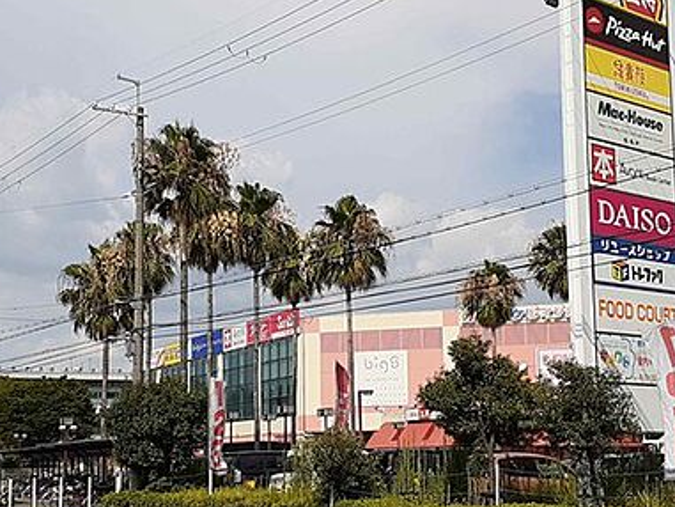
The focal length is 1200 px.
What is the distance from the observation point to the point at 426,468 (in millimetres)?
33031

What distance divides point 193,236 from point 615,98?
20.7 m

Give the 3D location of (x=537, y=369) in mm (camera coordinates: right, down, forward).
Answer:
(12938, 7501, 77575)

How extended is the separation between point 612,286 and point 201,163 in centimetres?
2128

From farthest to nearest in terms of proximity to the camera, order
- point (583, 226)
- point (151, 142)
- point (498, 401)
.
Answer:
point (151, 142) > point (498, 401) > point (583, 226)

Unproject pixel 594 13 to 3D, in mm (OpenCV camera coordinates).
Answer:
(6689, -6244, 31605)

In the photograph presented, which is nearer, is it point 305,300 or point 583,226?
point 583,226

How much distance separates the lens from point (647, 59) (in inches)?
1312

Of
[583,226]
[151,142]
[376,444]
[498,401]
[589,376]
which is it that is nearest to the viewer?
[589,376]

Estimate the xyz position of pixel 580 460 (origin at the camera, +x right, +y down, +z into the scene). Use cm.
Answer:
(513, 436, 2530)

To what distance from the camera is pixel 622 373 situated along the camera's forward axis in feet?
102

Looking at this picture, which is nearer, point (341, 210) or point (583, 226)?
point (583, 226)

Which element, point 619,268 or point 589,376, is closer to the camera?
point 589,376

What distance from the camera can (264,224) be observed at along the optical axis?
51.4m

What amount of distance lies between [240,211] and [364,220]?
5.21 m

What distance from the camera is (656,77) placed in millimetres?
33516

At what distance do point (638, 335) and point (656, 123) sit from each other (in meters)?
6.04

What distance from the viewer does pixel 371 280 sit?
169ft

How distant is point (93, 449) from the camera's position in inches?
1757

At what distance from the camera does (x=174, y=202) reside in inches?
1865

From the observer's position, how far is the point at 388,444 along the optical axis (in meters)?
55.2

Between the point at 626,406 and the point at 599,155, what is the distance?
8.39 meters

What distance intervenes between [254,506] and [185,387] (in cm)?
716
